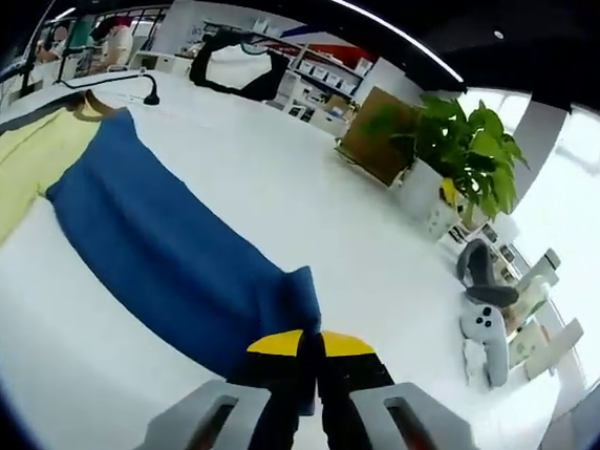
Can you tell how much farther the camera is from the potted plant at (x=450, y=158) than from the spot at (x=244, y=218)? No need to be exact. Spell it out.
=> Sixteen centimetres.
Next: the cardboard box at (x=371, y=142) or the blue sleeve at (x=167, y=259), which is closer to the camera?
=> The blue sleeve.
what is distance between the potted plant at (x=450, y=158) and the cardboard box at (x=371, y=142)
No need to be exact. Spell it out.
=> Twenty-eight centimetres.
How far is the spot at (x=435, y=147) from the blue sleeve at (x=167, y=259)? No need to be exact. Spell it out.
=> Fifty-two centimetres.
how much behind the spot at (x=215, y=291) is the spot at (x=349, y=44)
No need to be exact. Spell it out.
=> Three hundred forty-six centimetres.
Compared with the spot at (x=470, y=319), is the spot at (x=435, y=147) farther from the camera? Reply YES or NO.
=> YES.
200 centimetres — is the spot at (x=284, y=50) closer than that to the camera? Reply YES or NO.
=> NO.
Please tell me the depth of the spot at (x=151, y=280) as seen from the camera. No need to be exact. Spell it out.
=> Eleven centimetres.
